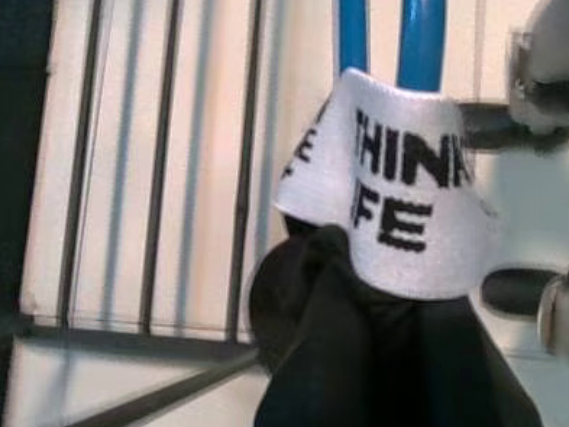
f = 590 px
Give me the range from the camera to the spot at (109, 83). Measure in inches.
Approx. 32.3 inches
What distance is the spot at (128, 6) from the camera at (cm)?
Approx. 82.8 centimeters
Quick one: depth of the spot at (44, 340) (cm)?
Approx. 69.4 centimeters
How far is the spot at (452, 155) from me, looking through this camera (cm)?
Approx. 7.3 centimeters
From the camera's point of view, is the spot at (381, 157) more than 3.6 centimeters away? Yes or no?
Yes
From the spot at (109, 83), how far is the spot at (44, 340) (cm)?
Approx. 34.9 centimeters
